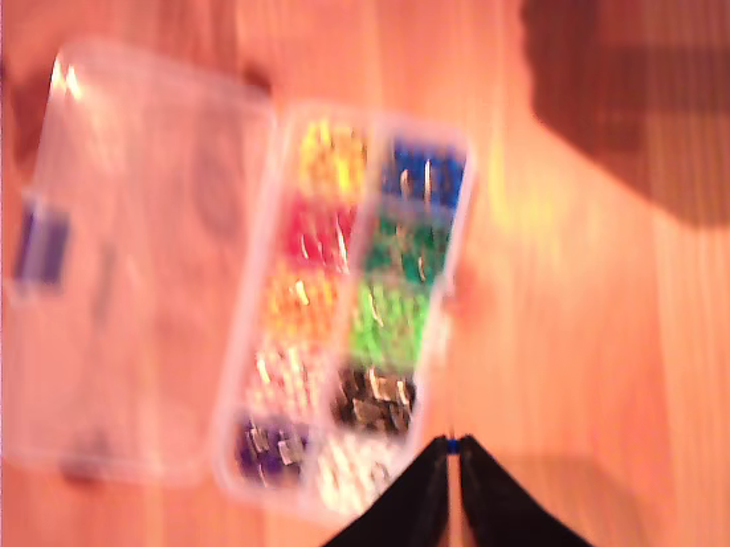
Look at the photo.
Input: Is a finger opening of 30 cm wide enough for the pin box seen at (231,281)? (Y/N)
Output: Y
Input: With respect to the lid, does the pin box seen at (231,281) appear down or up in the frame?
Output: down
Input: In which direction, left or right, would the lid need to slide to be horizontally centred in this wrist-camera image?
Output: right
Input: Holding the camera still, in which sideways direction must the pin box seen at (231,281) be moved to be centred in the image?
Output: right
